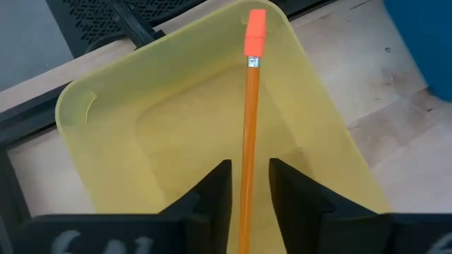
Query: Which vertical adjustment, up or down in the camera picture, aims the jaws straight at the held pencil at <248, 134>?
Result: up
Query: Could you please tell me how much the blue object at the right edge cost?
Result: The photo can't show its price.
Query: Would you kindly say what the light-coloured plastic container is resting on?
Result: The container is resting on a wooden surface.
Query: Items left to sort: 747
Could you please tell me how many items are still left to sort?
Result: There are 747 items left to sort.
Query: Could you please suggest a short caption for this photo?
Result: Orange pencil above a yellow bin
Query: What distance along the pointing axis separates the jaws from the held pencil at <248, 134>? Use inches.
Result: 0.7 in
